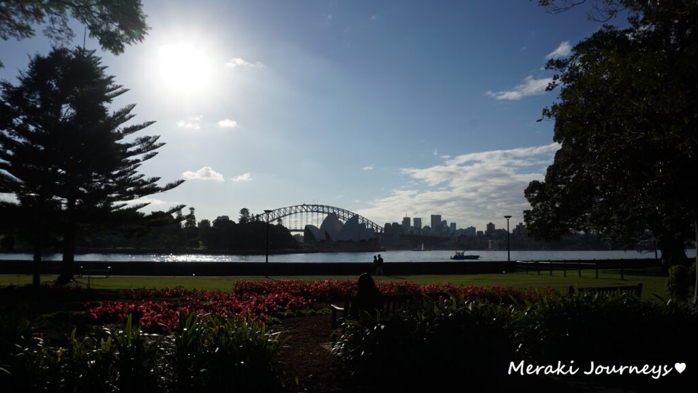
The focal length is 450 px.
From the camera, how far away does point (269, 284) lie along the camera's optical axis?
15727mm

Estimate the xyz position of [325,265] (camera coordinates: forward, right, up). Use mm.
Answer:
(30406, -1572, -4626)

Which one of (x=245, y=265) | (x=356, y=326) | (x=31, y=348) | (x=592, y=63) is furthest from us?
(x=245, y=265)

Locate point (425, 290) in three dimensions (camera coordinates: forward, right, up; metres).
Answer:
(12.67, 2.12, -2.61)

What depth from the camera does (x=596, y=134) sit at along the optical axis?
35.0ft

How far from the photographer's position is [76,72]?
20.5m

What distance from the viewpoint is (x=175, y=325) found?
750 cm

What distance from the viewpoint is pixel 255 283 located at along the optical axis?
15.8m

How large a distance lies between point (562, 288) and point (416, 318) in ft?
40.2

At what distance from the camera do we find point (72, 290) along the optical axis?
14812 mm

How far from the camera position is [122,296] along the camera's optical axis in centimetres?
1351

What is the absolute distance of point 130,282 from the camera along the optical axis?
67.2 feet

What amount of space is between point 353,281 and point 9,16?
1204 centimetres

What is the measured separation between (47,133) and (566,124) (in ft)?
67.1

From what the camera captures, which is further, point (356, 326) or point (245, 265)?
point (245, 265)

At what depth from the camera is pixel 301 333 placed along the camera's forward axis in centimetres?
844

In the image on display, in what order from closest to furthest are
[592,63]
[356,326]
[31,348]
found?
[31,348]
[356,326]
[592,63]

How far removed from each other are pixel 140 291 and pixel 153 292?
48cm

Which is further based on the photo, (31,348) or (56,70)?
(56,70)

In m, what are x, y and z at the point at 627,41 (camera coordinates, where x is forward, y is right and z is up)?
(15.36, 9.40, 5.24)

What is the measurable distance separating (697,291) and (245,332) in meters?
10.5

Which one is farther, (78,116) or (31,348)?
(78,116)

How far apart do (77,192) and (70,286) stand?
7.46m
